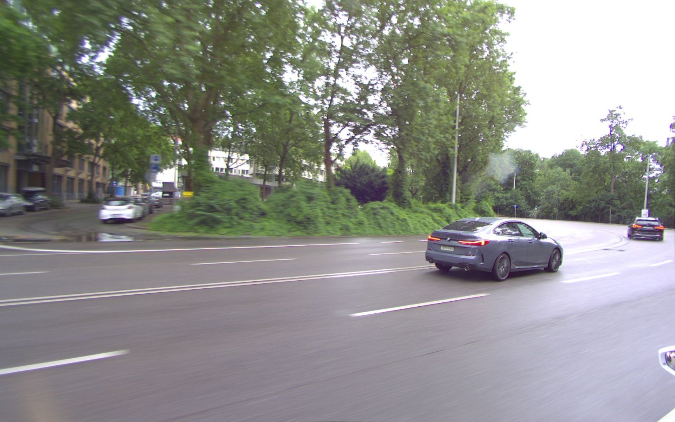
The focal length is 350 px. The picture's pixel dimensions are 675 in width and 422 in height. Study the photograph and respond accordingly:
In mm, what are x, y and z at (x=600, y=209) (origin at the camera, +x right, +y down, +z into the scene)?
(51858, -746, 68837)

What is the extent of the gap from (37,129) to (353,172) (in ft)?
117

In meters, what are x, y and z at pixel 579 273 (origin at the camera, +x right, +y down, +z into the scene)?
(6.19, 1.48, 8.93)

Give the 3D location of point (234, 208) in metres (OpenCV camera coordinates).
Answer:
(-5.85, -0.29, 19.15)

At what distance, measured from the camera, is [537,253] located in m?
8.97

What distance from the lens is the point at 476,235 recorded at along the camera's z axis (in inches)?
305

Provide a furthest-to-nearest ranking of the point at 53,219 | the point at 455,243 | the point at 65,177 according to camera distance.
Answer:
the point at 65,177
the point at 53,219
the point at 455,243

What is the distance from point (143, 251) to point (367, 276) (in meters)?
7.32

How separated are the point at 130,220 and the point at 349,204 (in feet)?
44.1

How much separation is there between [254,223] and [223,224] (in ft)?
5.59

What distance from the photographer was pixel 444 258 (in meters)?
7.25

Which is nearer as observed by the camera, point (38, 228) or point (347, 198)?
point (38, 228)

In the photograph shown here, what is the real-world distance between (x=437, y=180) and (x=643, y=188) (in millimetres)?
62482

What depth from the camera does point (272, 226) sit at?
19517 mm

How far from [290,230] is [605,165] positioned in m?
74.6

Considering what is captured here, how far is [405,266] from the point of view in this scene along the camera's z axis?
932 centimetres

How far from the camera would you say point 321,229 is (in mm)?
21008

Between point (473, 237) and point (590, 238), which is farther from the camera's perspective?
point (590, 238)

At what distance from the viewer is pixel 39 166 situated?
41.1 m

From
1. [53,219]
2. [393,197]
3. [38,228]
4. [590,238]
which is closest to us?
[38,228]

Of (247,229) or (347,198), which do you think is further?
(347,198)

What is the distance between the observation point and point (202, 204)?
18.6m

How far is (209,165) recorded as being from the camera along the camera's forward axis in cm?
2010
